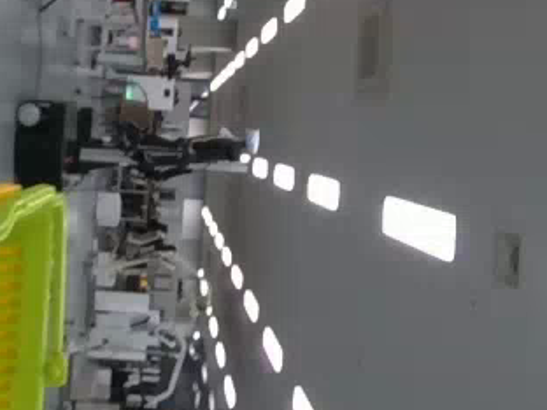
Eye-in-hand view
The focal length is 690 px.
[INFO] camera-to-spot at (435, 153) distance: 4.57 metres
[INFO] the spot at (454, 55) depth estimate: 4.30 metres
[INFO] farther one between the spot at (512, 86) and the spot at (56, 198): the spot at (512, 86)
[INFO] the spot at (237, 346) distance from viewpoint: 10.15 metres
[INFO] the spot at (225, 353) z distance from camera: 10.10 metres
[INFO] direct distance the spot at (460, 260)–the spot at (512, 86): 1.09 metres
[INFO] the spot at (460, 260) depth from viewpoint: 4.22 metres
